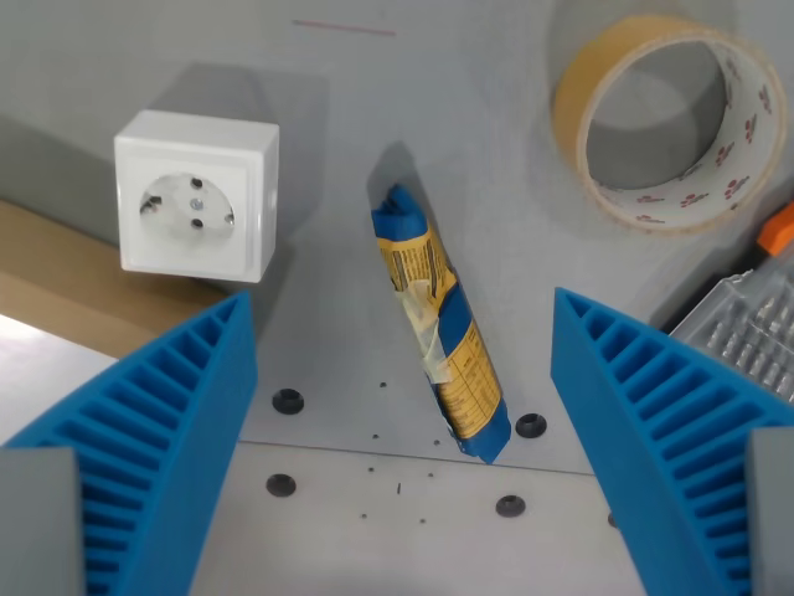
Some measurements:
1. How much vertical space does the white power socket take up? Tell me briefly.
Its top is 47 mm up.
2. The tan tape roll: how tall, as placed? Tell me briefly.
It stands 48 mm high.
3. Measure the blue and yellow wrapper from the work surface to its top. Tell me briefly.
I'd say 36 mm.
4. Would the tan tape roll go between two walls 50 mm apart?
No.
